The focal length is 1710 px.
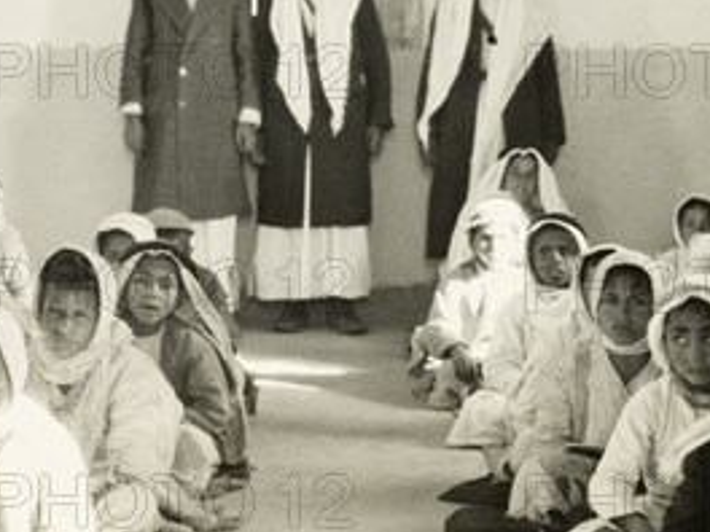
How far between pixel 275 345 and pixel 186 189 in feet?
2.43

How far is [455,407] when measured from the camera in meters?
6.06

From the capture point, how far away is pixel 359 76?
752cm

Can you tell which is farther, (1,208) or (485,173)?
(485,173)

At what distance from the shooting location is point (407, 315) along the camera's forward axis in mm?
7167

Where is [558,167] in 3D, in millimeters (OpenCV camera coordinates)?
(820, -397, 7002)

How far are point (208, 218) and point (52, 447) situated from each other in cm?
279

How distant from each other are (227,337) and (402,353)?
5.23 ft

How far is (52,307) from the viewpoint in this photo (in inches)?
176

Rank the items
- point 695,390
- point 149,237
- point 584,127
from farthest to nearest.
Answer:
point 584,127 → point 149,237 → point 695,390

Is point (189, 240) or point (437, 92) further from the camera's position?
point (437, 92)

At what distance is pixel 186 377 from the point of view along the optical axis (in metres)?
5.00

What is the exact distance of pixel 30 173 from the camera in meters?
5.56

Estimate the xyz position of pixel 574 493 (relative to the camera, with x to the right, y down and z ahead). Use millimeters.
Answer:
(577, 600, 4561)

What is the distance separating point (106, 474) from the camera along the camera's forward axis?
14.6ft

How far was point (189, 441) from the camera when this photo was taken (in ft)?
15.7

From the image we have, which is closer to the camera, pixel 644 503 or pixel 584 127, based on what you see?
pixel 644 503

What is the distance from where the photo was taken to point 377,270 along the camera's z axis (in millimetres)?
7352

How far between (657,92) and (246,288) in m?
1.75

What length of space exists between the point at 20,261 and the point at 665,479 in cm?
220

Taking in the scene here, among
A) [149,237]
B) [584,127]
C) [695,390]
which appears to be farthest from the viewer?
[584,127]

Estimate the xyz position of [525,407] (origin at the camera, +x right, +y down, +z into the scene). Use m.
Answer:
(0.50, 0.41, 5.04)

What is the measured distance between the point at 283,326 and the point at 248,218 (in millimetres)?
576
